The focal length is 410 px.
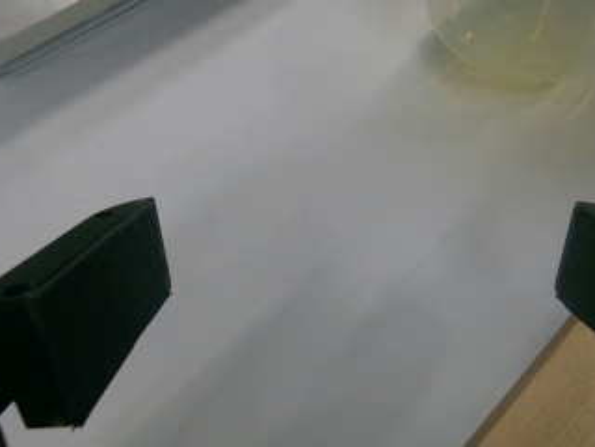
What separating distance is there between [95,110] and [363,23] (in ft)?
0.438

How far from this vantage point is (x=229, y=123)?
17.7 cm

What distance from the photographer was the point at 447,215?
14.3cm

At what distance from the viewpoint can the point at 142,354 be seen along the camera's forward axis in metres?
0.134

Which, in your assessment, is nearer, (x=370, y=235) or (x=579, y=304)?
(x=579, y=304)

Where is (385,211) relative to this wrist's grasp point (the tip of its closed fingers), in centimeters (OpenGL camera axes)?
(1.2, 0.6, -3.7)

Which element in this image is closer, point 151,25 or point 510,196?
point 510,196

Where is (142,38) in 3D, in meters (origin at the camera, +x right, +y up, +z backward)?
(-0.079, 0.095, -0.213)

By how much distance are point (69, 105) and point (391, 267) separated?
0.164 meters

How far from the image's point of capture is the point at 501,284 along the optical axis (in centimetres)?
12.8

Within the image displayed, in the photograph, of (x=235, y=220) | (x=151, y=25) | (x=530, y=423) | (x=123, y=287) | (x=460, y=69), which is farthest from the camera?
(x=151, y=25)

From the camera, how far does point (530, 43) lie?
17.8 cm

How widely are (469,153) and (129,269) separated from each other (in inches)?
5.14

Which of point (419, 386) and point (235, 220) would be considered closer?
point (419, 386)

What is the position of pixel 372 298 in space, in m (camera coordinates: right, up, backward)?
(0.025, -0.025, -0.132)

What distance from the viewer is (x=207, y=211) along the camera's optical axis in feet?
0.515

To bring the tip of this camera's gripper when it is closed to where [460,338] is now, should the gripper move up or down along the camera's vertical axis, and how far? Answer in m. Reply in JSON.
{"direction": "down", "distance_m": 0.034}

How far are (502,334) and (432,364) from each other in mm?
25

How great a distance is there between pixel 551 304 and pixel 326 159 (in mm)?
96

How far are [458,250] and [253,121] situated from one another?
0.327 ft

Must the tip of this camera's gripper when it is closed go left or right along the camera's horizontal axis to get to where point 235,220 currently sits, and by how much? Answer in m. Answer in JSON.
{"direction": "left", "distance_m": 0.043}

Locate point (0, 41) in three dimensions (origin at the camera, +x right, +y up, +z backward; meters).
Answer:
(-0.136, 0.084, -0.200)

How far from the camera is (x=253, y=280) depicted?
0.141 metres

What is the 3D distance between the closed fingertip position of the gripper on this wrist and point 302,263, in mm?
38

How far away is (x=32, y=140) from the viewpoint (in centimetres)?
18.7

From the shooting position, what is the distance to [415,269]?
135 millimetres

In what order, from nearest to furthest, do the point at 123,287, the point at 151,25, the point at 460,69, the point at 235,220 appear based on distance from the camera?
the point at 123,287 → the point at 235,220 → the point at 460,69 → the point at 151,25
